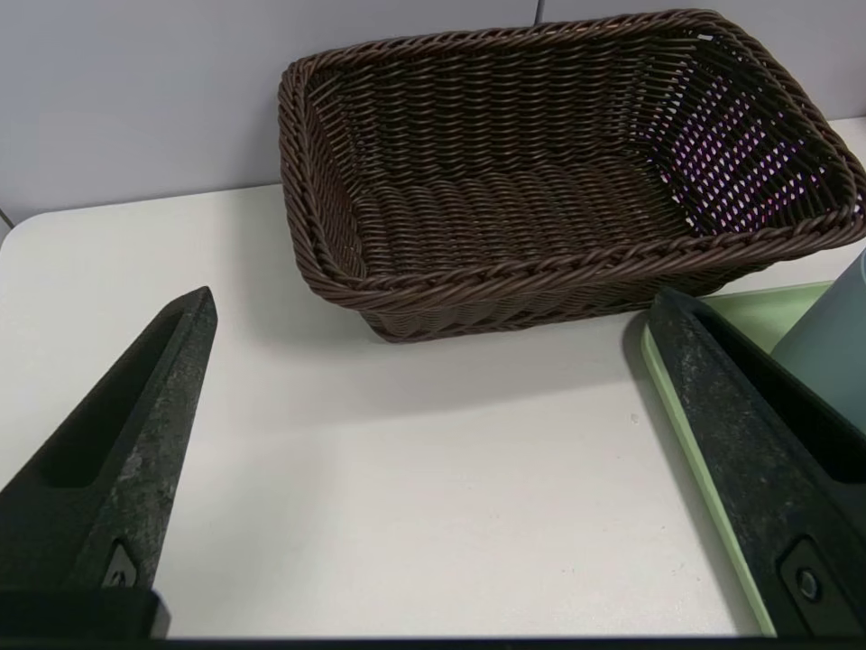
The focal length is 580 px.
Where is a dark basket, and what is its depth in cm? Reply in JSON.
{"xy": [566, 171], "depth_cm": 43.5}
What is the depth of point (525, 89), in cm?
39.6
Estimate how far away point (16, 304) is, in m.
0.399
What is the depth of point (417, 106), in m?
0.393
